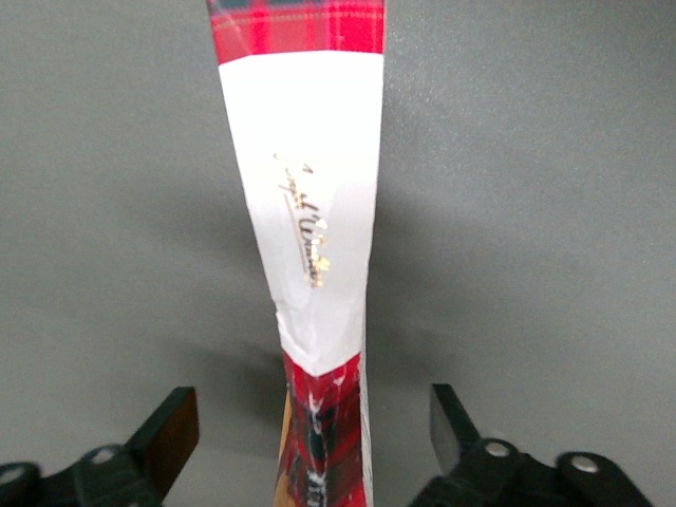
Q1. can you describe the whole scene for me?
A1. a long, narrow package with red plaid ends and a white middle stands out against a plain grey background. there's shiny gold writing on the white part. two dark gripper jaws poke in from the bottom corners, one on each side.

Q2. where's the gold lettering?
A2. it's on the white section of the plaid package.

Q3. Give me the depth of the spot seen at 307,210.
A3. ~10.3 cm

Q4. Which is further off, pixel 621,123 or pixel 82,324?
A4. pixel 82,324

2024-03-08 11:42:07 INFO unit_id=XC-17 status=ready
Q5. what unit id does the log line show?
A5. the unit id in the log line is XC-17.

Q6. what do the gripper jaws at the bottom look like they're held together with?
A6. metal screws or bolts

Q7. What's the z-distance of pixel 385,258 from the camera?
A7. ~21.0 cm

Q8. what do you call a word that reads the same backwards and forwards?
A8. a palindrome

